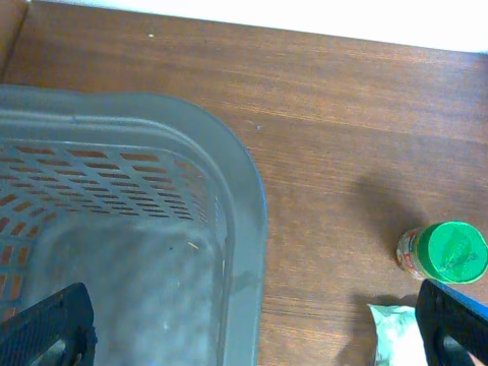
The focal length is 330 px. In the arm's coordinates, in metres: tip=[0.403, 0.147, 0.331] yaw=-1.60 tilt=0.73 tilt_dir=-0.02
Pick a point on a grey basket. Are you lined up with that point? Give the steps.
Grey basket: pixel (98, 191)
Going straight down, the gripper lands at: (254, 290)
Gap right in the image ≈ -0.152 m
Gap up in the image ≈ 0.083 m
Image right, in the arm's axes = (cos(yaw), sin(yaw)) = (cos(-1.60), sin(-1.60)) = (-0.029, -1.000)
Image up, in the arm's axes = (-sin(yaw), cos(yaw)) = (1.000, -0.029)
Move = gap right × image right + gap up × image up = -0.152 × (-0.029, -1.000) + 0.083 × (1.000, -0.029) = (0.087, 0.150) m
New position = tip + move = (0.403, 0.147) + (0.087, 0.150) = (0.490, 0.297) m
Distance to move = √(0.087² + 0.150²) = 0.173 m
Lined up (within 0.02 m)? 0.173 ≥ 0.02, so no
